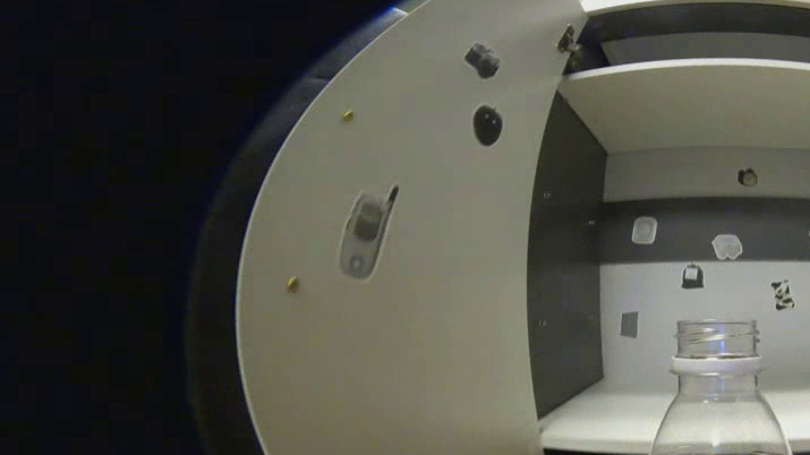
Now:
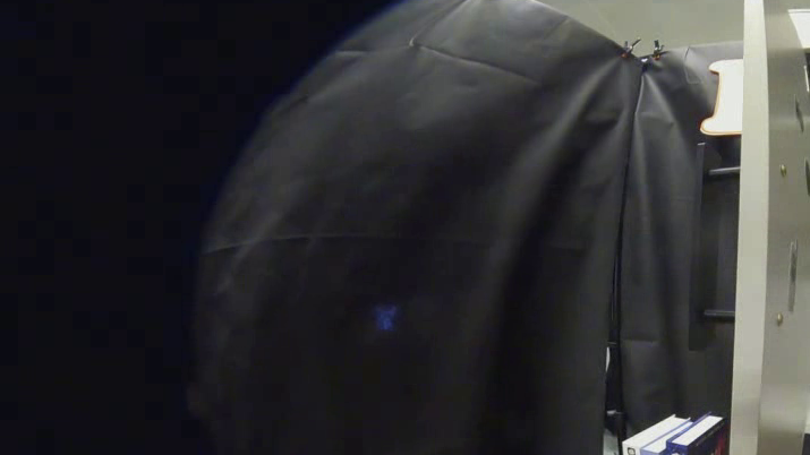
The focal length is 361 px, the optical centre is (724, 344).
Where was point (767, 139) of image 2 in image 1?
moved
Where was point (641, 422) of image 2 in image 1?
hidden
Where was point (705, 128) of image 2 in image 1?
hidden
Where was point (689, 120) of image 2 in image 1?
hidden
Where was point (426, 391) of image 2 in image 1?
out of view
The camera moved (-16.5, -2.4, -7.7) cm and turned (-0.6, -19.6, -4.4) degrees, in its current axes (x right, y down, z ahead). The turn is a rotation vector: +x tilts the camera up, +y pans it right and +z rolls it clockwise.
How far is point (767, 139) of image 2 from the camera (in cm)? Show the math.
Match in image 1: it moved, so can't triangulate
Depth by eye ≈ 15.0 cm
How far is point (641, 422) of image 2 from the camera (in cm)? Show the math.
Match in image 1: hidden, so can't triangulate
Depth by eye ≈ 81.1 cm
